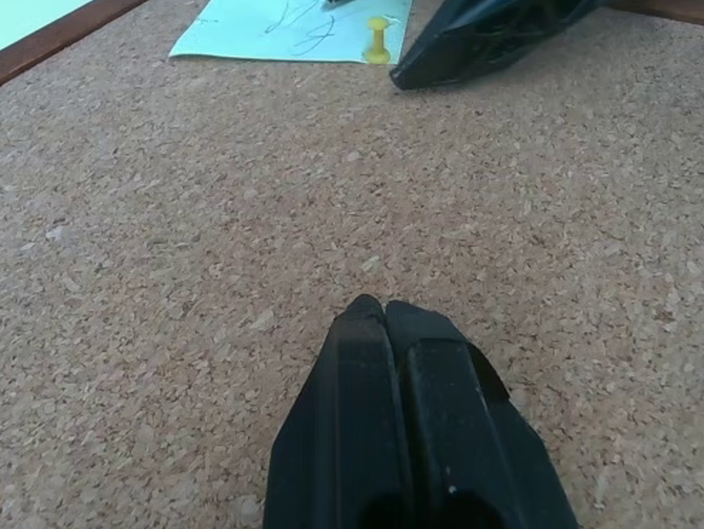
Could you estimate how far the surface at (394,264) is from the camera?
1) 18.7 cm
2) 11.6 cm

2) 11.6 cm

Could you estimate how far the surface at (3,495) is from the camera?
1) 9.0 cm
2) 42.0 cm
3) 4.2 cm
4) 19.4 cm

1) 9.0 cm

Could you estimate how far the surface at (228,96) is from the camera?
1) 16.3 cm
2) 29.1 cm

1) 16.3 cm

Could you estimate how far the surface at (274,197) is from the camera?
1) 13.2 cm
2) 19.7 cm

1) 13.2 cm

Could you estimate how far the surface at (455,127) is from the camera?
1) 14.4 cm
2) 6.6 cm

1) 14.4 cm

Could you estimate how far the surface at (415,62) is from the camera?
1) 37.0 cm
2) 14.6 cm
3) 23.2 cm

2) 14.6 cm

